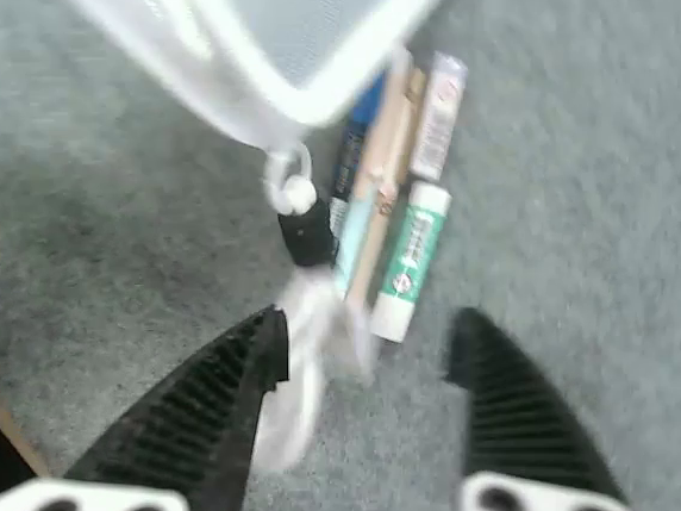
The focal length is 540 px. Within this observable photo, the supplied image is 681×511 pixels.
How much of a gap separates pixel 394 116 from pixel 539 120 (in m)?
0.08

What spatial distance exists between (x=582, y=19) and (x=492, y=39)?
0.05 meters

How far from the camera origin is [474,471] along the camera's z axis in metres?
0.08

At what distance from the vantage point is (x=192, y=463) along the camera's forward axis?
0.278 ft

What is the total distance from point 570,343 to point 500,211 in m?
0.08

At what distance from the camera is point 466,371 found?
113mm

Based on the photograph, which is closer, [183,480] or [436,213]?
[183,480]

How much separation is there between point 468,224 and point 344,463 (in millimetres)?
143

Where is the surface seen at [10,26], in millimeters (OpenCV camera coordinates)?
(-155, -108, 252)

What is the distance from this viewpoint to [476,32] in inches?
11.29

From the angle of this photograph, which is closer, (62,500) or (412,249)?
(62,500)

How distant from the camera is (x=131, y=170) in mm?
264

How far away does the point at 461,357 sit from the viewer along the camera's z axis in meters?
0.12

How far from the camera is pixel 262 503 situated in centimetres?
28.2

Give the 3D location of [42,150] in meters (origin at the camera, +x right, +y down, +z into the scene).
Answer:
(-0.142, -0.050, 0.256)

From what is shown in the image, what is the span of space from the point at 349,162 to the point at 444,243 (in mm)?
67

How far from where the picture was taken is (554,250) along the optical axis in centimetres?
30.0

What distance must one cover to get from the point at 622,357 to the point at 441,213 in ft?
0.45

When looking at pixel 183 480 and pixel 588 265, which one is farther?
pixel 588 265

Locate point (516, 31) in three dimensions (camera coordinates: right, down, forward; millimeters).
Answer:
(93, -119, 290)

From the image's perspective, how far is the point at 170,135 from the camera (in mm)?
266
